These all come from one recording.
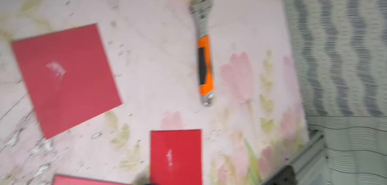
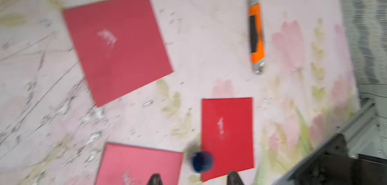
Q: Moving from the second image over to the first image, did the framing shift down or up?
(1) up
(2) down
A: 1
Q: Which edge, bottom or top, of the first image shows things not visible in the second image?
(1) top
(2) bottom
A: 1
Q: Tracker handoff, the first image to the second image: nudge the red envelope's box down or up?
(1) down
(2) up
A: 2
